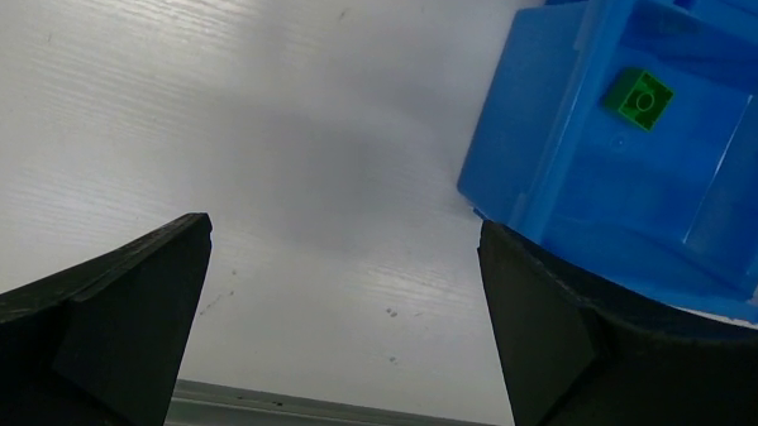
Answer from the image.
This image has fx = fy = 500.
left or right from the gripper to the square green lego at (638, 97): Right.
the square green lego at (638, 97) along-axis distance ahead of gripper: 6.6 in.
